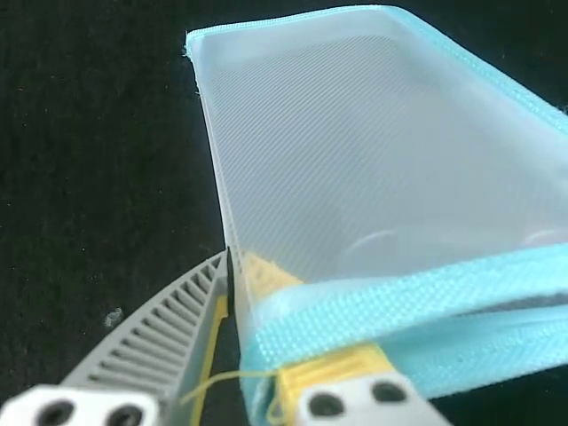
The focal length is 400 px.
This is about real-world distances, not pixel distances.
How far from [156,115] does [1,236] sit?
0.457ft

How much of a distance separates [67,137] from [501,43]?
34.1 cm

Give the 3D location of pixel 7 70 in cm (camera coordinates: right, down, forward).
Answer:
(-20.9, -10.8, 30.3)

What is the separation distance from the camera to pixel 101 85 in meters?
0.30

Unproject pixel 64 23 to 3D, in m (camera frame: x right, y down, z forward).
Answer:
(-0.171, -0.148, 0.313)

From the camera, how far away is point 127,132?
0.30m

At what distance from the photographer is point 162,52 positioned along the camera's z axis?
309mm

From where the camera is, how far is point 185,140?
301 mm

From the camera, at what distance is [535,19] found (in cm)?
32.0

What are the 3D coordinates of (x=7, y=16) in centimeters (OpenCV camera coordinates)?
(-21.5, -15.3, 30.9)

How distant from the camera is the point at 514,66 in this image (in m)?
0.31

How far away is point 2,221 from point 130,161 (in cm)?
9.9

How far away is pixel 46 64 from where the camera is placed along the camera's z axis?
306mm

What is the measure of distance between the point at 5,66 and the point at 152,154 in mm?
132

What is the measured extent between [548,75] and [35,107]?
0.39 m

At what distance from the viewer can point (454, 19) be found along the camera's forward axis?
31.8 centimetres

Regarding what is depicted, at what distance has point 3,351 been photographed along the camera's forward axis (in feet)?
0.90

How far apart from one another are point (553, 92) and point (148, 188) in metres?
0.32
